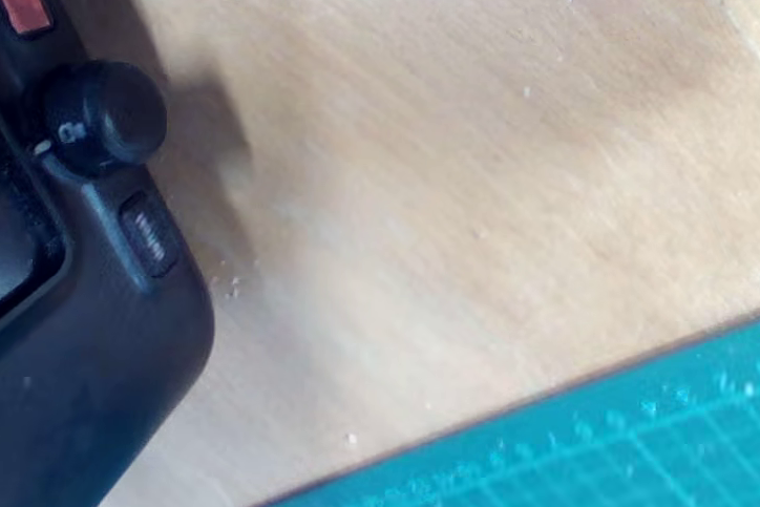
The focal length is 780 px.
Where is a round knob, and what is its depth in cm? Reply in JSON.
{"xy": [104, 113], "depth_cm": 23.4}
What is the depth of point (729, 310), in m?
0.264
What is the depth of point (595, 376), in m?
0.296
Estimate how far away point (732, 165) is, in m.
0.242
